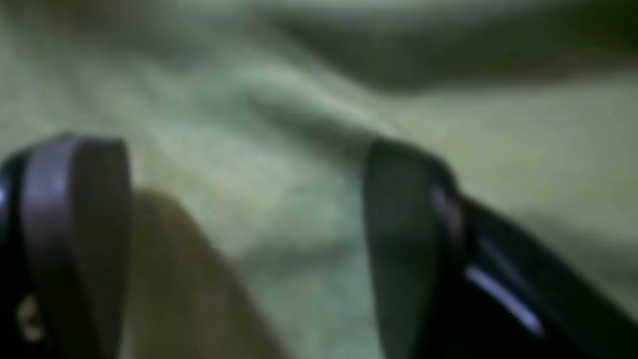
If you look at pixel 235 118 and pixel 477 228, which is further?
pixel 235 118

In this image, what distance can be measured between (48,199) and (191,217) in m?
0.050

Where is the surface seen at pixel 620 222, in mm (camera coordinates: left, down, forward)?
(-54, 8, 110)

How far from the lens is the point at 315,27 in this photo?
13.1 cm

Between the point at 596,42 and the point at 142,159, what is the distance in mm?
98

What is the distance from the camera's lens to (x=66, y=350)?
0.084 metres

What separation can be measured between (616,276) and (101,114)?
11.4 cm

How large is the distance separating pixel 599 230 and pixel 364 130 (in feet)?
0.157

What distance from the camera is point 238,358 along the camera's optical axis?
11.6 cm

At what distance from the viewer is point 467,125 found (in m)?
0.122

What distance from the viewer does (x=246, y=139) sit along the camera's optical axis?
131 mm

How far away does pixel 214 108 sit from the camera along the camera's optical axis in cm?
13.4

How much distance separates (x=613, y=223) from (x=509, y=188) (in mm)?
18

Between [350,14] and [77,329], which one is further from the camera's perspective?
[350,14]

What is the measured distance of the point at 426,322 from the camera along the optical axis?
3.42 inches

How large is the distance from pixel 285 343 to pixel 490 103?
0.064 metres

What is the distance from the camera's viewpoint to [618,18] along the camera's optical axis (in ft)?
0.392

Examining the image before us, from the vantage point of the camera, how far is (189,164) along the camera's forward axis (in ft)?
0.431

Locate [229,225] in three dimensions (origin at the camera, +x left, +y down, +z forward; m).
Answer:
(0.020, 0.010, 0.124)

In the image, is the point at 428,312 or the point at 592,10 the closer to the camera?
the point at 428,312

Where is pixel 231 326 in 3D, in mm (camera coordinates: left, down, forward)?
(19, 31, 118)
